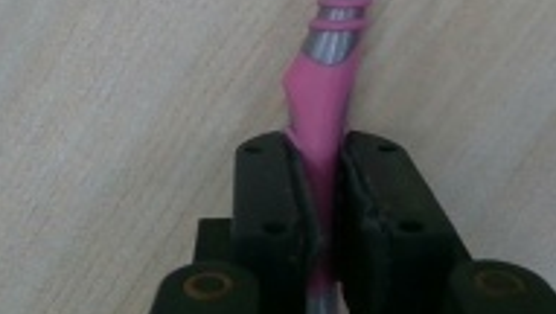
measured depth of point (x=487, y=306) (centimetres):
6.8
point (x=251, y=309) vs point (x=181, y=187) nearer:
point (x=251, y=309)
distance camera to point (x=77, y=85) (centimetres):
11.3
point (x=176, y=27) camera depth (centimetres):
11.1
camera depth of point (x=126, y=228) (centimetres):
11.6
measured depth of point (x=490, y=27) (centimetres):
11.0
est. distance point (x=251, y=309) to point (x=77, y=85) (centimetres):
6.3
